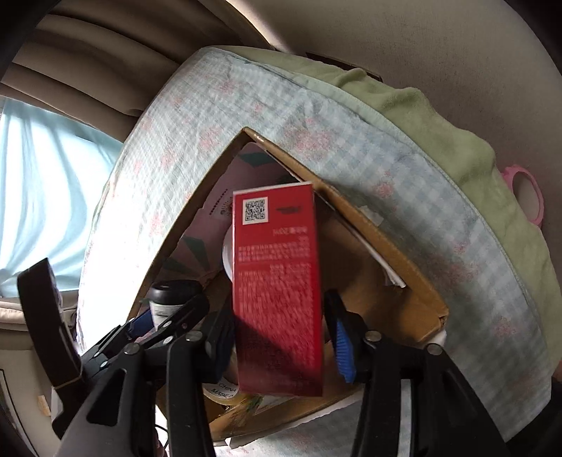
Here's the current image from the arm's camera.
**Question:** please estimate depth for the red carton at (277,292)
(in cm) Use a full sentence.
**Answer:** Along the camera's viewing axis, the red carton at (277,292) is 8.0 centimeters out.

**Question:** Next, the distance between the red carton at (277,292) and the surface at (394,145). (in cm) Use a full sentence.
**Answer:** The segment joining the red carton at (277,292) and the surface at (394,145) has a length of 17.3 centimeters.

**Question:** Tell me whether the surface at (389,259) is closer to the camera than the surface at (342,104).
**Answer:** yes

